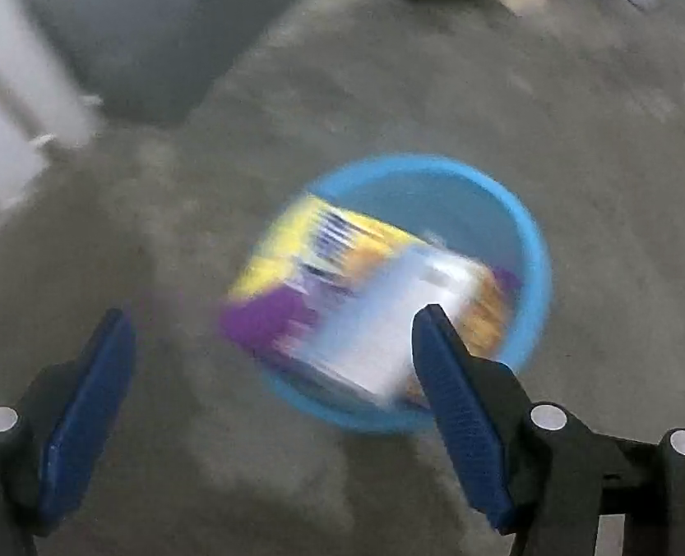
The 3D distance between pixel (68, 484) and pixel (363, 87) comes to 87.5 cm.
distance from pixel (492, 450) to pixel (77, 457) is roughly 7.0 cm
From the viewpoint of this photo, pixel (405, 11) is 96.6 cm away.
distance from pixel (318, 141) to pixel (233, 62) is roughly 35.8 cm
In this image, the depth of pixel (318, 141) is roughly 80.8 cm.
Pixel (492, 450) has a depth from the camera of 7.8 cm.
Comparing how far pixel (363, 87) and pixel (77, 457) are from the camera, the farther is pixel (363, 87).
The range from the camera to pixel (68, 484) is 7.1 cm.
